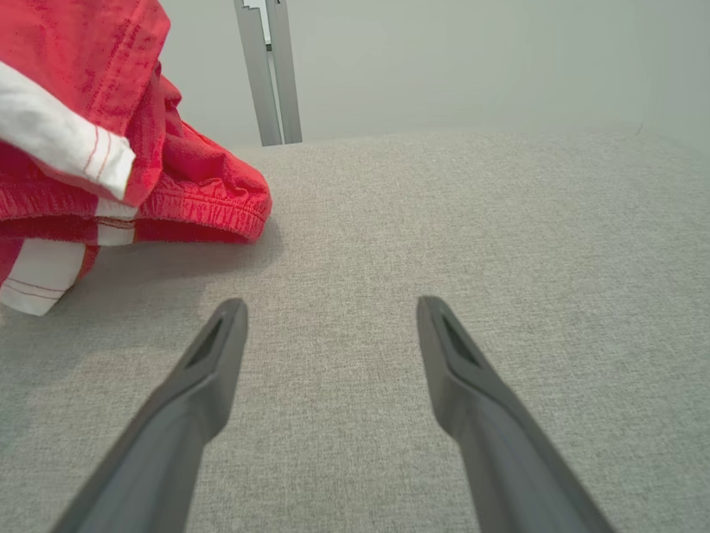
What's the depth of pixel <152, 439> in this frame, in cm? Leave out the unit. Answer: 6.6
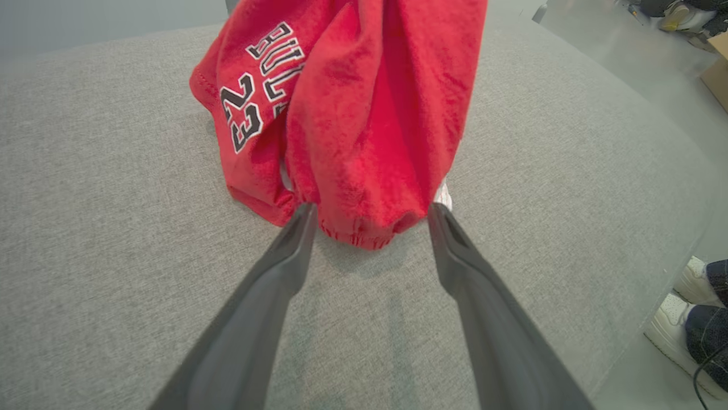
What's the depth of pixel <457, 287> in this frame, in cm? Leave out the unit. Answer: 7.8
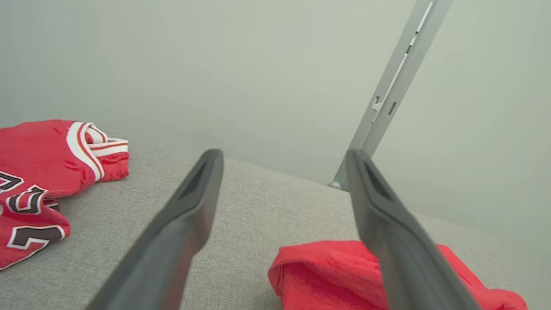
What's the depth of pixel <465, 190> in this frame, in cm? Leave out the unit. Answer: 89.9
